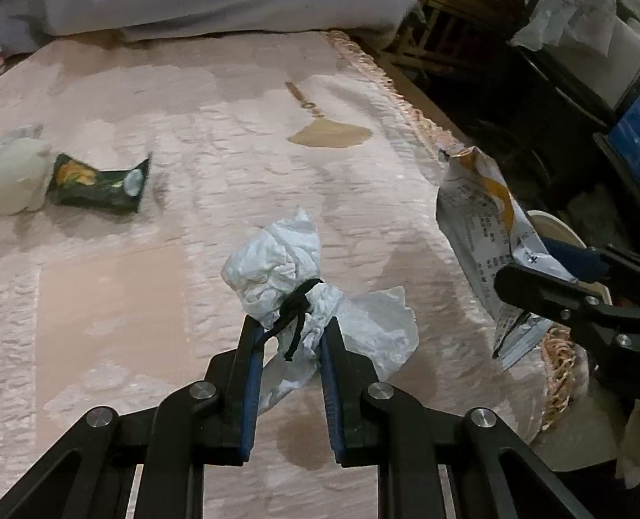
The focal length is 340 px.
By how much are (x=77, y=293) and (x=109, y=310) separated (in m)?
0.028

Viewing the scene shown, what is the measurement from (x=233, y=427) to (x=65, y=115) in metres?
0.329

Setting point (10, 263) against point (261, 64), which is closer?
point (10, 263)

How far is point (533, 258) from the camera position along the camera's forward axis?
0.149m

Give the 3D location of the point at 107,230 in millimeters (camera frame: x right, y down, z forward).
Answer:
(-141, -18, 194)

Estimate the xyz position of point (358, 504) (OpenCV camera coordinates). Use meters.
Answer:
(0.021, 0.118, 0.131)

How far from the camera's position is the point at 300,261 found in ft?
0.393

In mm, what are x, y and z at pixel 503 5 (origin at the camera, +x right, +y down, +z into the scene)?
(746, -962, 897)

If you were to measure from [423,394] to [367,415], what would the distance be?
110 millimetres

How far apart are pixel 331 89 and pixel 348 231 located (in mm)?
167

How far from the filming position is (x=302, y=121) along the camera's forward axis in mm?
279

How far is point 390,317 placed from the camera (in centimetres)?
13.0

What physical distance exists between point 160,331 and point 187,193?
0.337 ft

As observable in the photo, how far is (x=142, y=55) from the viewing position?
293 mm

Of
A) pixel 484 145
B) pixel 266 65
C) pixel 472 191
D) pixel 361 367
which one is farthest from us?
pixel 484 145

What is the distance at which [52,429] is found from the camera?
118 millimetres

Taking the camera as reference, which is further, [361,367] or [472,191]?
[472,191]

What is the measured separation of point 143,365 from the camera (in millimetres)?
151

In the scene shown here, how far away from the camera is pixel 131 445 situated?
0.199 ft

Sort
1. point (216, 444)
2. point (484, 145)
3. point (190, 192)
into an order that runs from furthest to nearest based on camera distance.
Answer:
point (484, 145)
point (190, 192)
point (216, 444)

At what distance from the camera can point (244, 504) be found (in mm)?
122

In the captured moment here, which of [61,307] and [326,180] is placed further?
[326,180]

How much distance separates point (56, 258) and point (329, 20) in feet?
1.173
